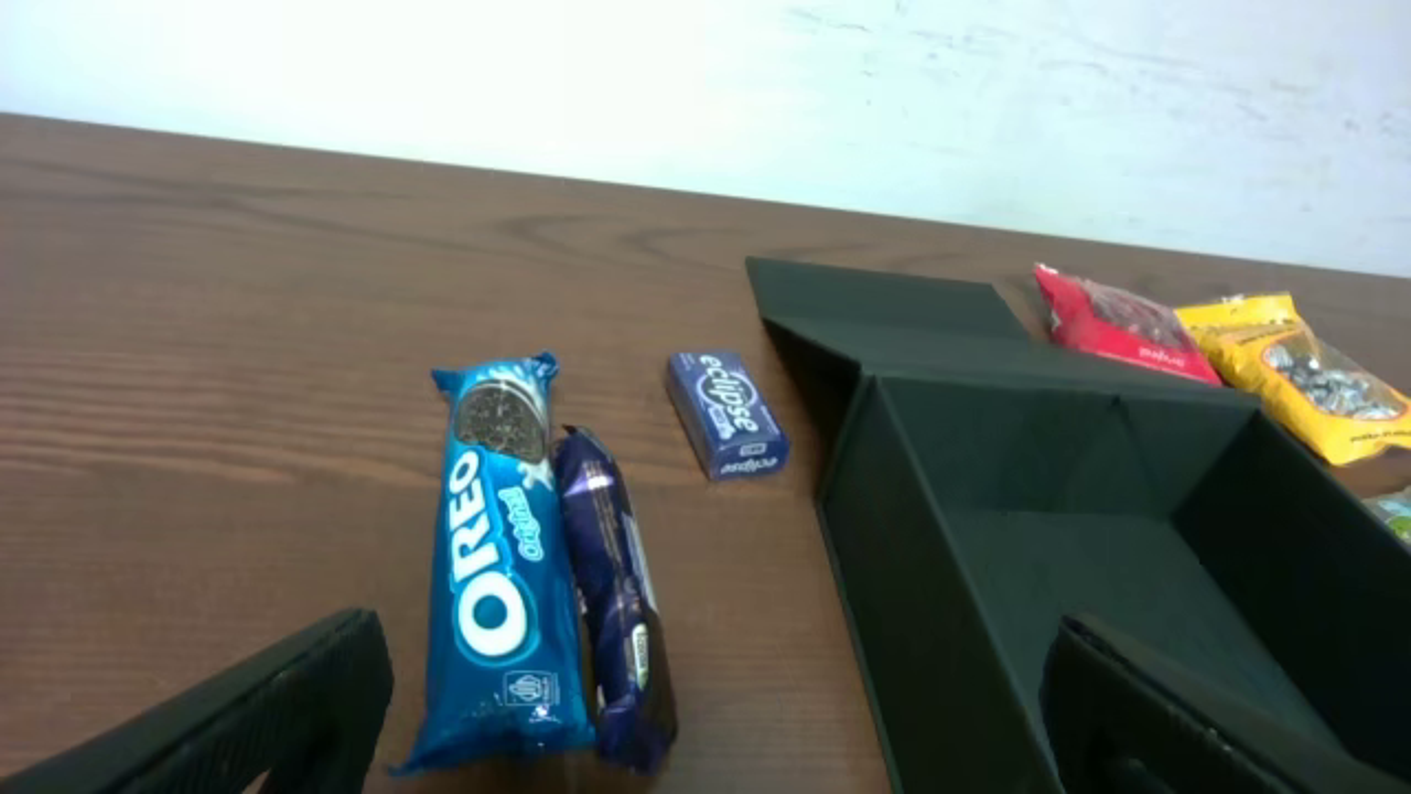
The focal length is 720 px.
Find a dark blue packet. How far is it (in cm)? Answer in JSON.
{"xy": [633, 693], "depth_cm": 22.3}
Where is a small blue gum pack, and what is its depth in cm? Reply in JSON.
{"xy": [733, 431], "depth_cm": 33.9}
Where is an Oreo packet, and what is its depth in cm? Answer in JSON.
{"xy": [508, 709], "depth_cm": 20.9}
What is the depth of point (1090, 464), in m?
0.340
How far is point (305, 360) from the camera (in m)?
0.360
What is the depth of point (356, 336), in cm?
38.2
